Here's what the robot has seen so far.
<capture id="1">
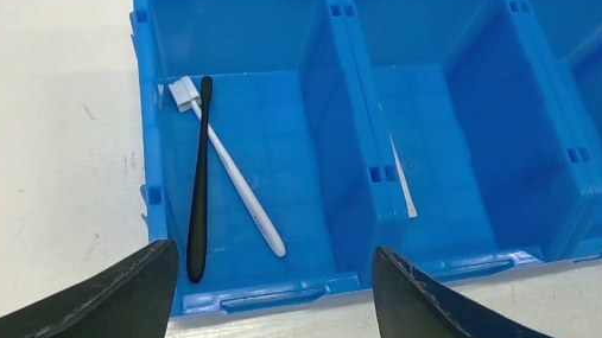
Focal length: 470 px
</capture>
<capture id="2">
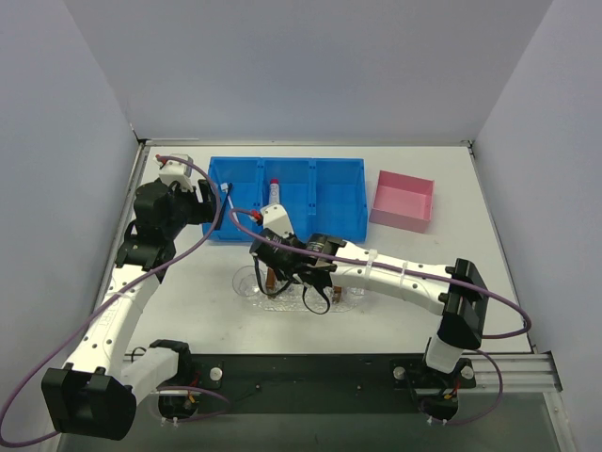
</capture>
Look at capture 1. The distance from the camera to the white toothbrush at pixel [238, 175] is 39.4 centimetres.
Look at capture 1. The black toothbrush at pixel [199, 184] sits 24.8 centimetres from the gripper's fingertips.
